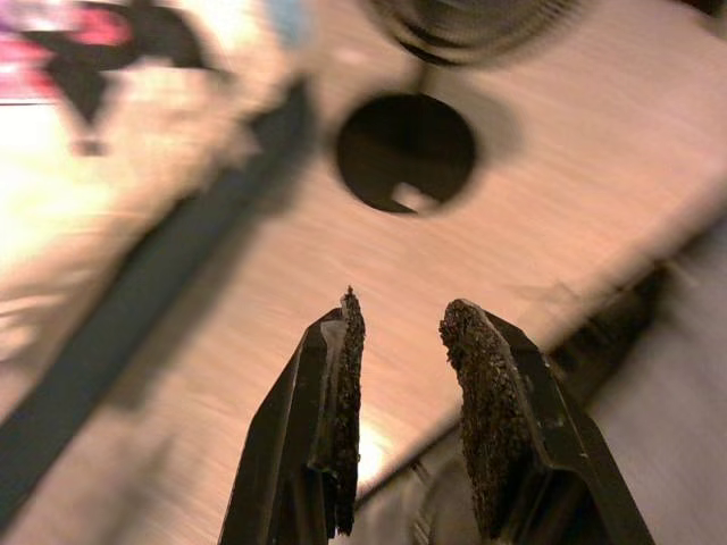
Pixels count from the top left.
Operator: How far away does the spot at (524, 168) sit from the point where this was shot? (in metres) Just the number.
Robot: 0.866
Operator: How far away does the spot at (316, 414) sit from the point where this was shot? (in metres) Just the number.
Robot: 0.072
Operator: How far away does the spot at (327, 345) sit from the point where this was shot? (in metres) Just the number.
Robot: 0.086
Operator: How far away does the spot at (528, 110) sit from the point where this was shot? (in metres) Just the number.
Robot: 0.875
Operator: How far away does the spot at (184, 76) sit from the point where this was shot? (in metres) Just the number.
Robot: 0.497
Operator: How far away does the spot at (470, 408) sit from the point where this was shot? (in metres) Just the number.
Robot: 0.095
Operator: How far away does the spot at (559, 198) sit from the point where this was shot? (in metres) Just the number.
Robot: 0.853
